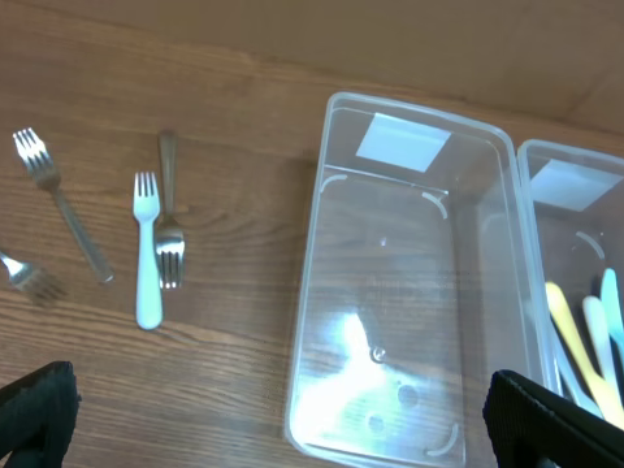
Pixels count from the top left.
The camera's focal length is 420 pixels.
Distance from the claw tips to the white plastic fork at 147,202 is estimated at 358 millimeters.
The gripper, to aim squarely at the yellow utensil, must move in the image down.
The camera sees the metal fork at 31,150 at a depth of 421 millimeters.
The gripper's remaining advance to be level with the yellow utensil is 217 millimeters.
To bring the tool in line with the yellow utensil, nudge it right.
